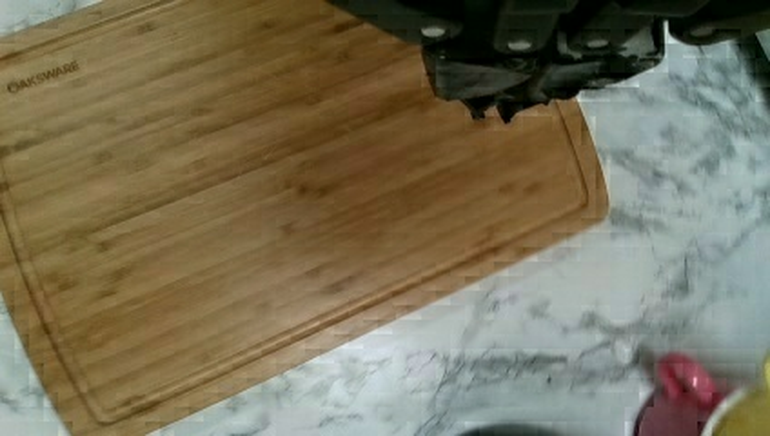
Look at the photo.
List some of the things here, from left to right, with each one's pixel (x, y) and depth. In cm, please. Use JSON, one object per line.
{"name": "wooden cutting board", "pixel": [202, 200], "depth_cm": 39.4}
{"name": "red mug", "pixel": [687, 396], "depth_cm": 40.4}

